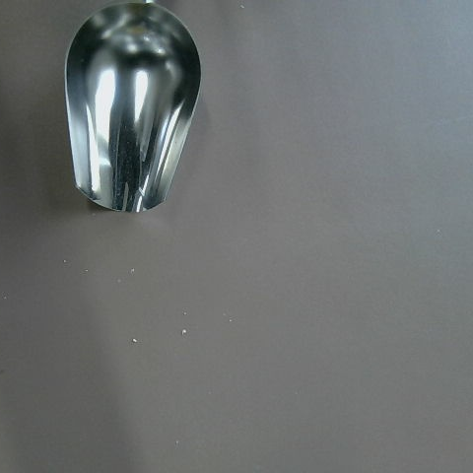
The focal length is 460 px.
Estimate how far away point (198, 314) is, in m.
0.361
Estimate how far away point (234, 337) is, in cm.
36.2
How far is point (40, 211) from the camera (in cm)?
35.7
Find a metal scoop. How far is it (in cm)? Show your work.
Position in the image: (132, 63)
Edge pixels: (67, 106), (194, 106)
Span in the image = 194 - 67 = 127 px
Actual span ≈ 9.2 cm
Distance from the camera = focal length * actual span / span in the image = 460 * 9.2 / 127 = 33.3 cm
